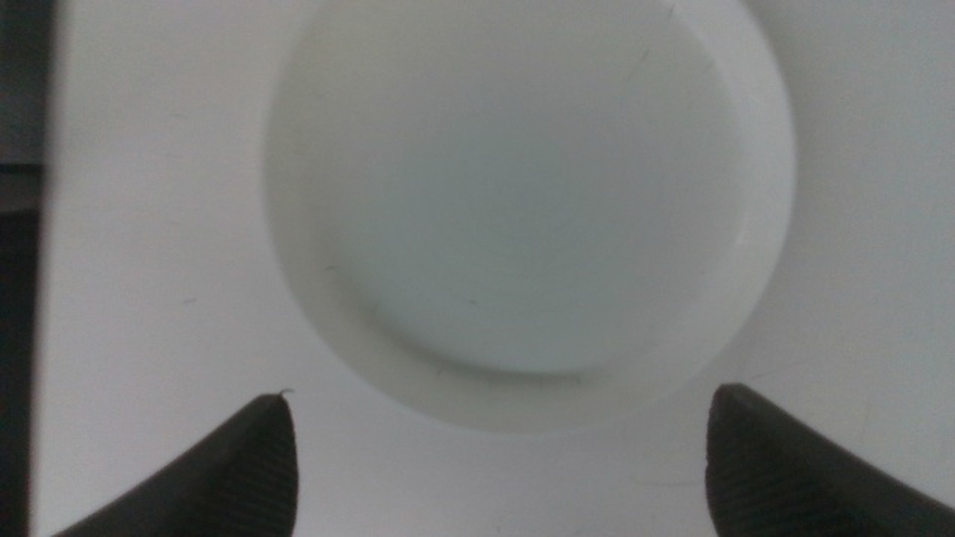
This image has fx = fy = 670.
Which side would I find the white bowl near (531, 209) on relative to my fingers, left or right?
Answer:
right
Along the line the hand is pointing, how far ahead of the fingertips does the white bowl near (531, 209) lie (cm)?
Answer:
14.2 centimetres
